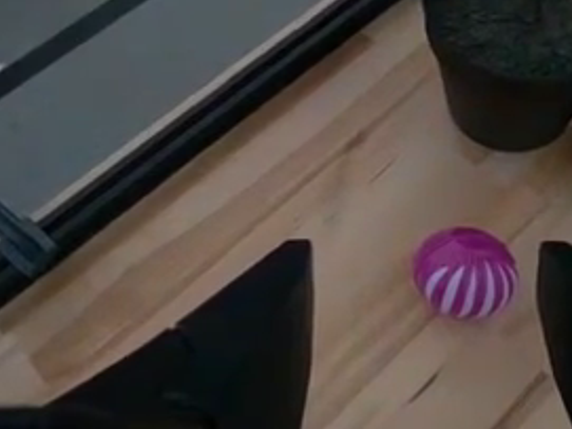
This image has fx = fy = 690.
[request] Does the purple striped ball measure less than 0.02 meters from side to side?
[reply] no
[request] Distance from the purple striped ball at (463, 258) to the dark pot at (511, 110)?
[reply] 0.087 meters
